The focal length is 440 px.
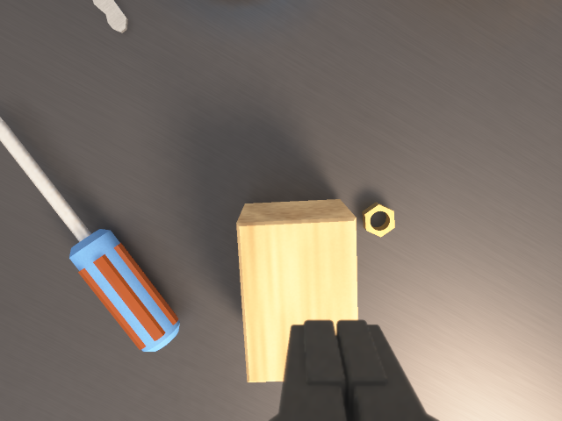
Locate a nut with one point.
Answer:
(383, 228)

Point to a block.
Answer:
[292, 274]

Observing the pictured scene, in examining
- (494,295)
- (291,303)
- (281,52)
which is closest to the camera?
(291,303)

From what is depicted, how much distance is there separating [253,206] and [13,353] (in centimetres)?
13.8

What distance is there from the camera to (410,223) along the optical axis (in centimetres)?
20.4

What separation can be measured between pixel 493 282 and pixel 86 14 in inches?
8.53

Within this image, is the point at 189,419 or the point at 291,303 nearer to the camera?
the point at 291,303

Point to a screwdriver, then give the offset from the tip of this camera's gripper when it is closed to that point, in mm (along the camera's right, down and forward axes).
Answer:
(105, 264), offset (-86, -14, 74)

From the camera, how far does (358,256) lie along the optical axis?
206 millimetres

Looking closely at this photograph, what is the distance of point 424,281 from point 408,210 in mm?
36

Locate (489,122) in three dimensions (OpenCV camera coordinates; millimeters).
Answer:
(92, -39, 196)

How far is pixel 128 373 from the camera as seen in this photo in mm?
216

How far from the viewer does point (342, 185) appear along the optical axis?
0.200 m

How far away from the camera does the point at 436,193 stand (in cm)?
20.1

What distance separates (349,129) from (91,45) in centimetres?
11.6

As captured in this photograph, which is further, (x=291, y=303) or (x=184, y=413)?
(x=184, y=413)

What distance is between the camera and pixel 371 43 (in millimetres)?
189

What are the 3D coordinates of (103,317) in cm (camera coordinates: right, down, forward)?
(-8.4, 5.1, 21.1)

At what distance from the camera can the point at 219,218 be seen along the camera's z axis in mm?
203

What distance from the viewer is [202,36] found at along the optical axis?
0.188m
